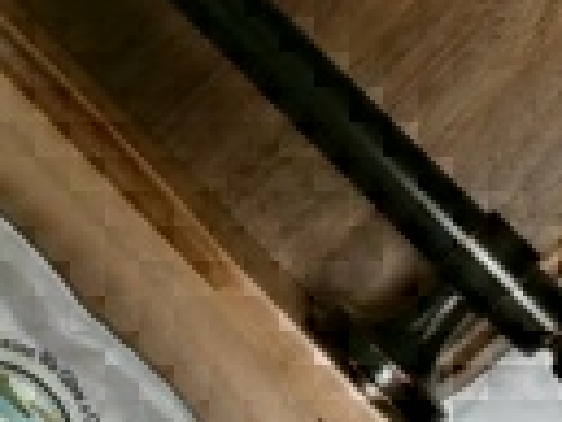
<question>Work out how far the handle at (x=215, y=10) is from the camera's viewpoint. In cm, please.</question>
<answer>38.5cm</answer>
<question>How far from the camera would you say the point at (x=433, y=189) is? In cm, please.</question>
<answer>38.0cm</answer>
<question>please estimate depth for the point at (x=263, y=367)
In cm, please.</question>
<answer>43.9cm</answer>
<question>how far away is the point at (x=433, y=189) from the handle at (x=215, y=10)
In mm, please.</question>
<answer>81mm</answer>
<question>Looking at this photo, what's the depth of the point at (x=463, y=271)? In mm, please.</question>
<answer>377mm</answer>
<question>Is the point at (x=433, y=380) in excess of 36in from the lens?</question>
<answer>No</answer>
